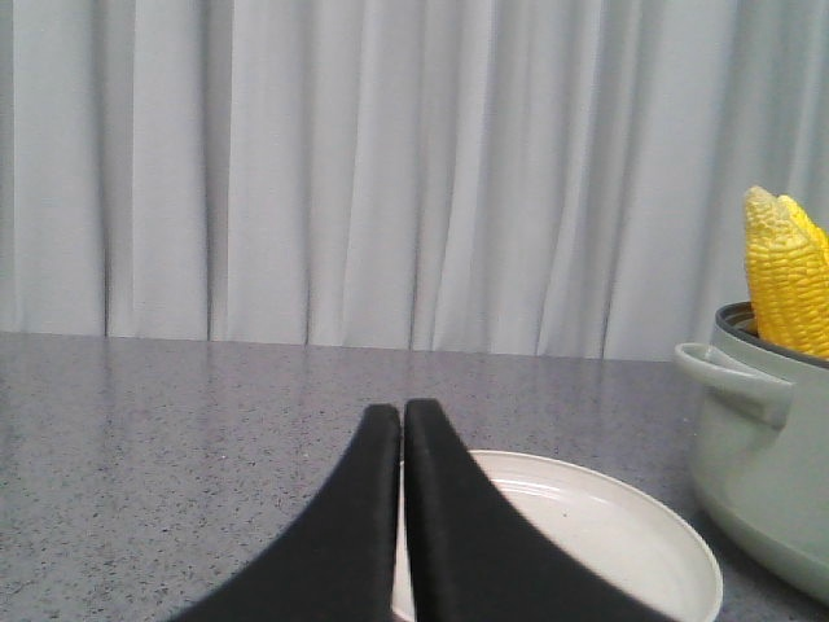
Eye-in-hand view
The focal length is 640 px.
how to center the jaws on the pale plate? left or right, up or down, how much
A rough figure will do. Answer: About 0.13 m to the right and 0.21 m down.
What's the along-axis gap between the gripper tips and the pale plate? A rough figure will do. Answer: Looks like 0.20 m.
